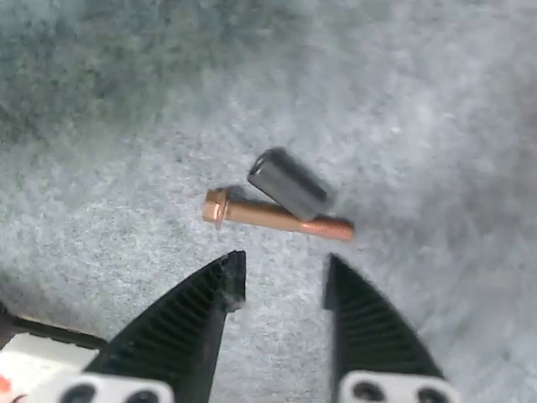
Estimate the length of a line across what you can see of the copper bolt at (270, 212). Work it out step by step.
Real span ~ 7.1 cm
Edges: (204, 206), (347, 221)
Span in the image = sqrt((347 - 204)**2 + (221 - 206)**2) = 144 px
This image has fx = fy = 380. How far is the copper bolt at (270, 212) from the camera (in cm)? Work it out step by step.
Depth = focal length * real span / span in the image = 380 * 7.1 / 144 = 18.7 cm
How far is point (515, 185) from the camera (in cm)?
17.8
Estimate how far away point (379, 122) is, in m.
0.167
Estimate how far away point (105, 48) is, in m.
0.158
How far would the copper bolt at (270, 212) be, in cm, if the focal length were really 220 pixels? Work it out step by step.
Depth = focal length * real span / span in the image = 220 * 7.1 / 144 = 10.8 cm
